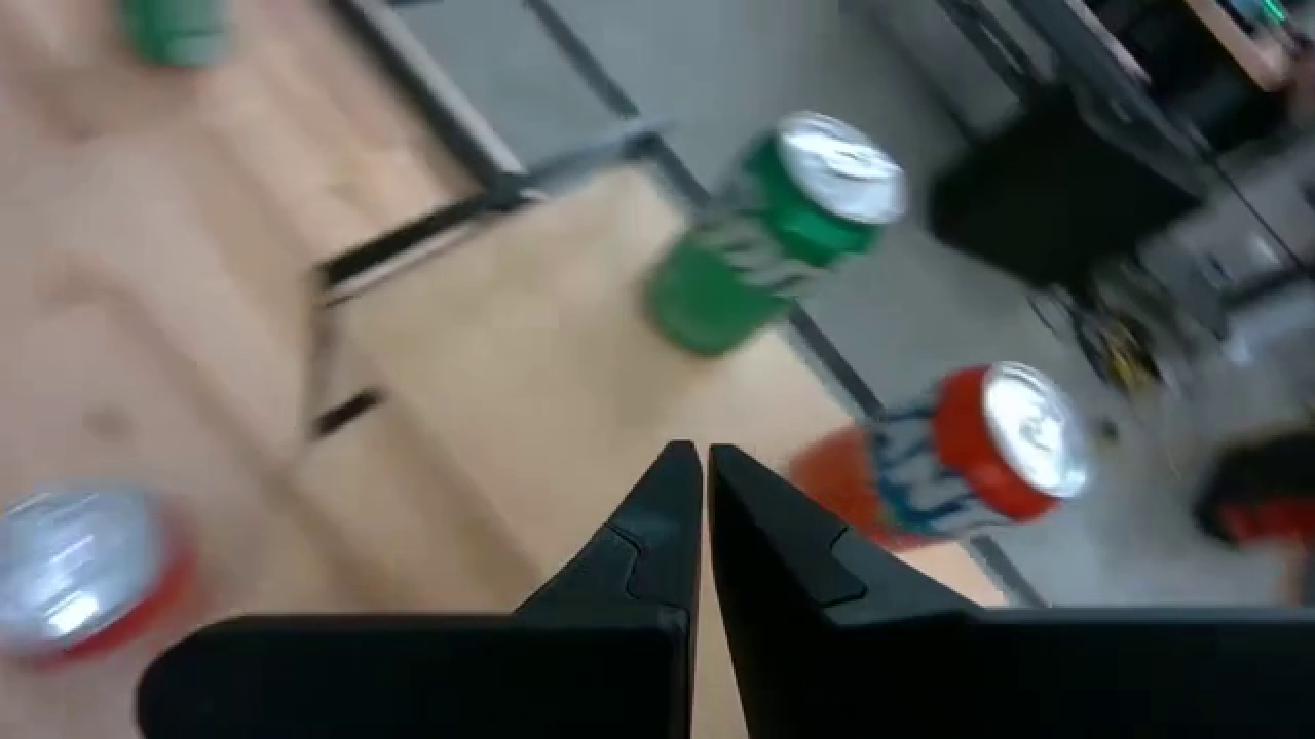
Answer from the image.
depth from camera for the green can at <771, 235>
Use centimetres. Approx. 26.7 cm.
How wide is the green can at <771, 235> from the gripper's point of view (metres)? Approx. 0.054 m.
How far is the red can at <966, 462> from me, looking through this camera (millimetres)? Approx. 250 mm.
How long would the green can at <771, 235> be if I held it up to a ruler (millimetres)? Approx. 129 mm.
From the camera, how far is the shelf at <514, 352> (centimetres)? Approx. 30.7 cm.
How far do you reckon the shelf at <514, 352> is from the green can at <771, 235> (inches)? Approx. 5.0 in.
